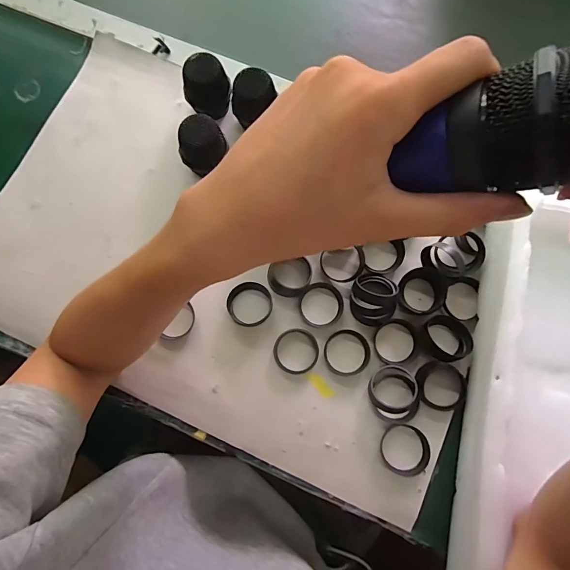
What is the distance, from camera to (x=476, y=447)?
0.321 m

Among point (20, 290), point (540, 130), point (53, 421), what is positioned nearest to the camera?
point (540, 130)

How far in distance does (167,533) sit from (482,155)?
0.385 metres

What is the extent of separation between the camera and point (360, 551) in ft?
1.731

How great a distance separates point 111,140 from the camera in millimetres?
410

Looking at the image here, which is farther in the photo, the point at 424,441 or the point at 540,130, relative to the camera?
the point at 424,441

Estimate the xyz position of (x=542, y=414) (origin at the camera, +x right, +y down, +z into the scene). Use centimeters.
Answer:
(23.2, 11.7, 34.3)

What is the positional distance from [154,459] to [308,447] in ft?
0.465

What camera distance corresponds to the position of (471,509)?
1.026 feet

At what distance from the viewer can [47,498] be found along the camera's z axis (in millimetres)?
244

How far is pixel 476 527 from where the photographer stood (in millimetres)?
303

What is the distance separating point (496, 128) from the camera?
0.437 feet

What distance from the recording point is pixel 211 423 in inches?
14.01

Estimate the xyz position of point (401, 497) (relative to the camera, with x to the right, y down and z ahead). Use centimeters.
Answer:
(10.6, 19.4, 34.3)

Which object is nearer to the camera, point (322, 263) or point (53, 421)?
point (53, 421)

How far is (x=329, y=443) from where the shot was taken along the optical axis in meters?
0.352

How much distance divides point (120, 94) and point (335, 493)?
46.9 cm

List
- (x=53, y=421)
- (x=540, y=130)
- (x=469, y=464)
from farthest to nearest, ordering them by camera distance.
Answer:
(x=469, y=464), (x=53, y=421), (x=540, y=130)

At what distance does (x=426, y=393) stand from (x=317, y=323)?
0.399 feet

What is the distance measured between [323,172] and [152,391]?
0.979ft

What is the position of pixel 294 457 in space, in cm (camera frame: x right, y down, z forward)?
(0.9, 16.0, 34.8)

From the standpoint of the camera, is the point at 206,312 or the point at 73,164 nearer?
the point at 206,312

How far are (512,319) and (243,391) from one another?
24.8cm
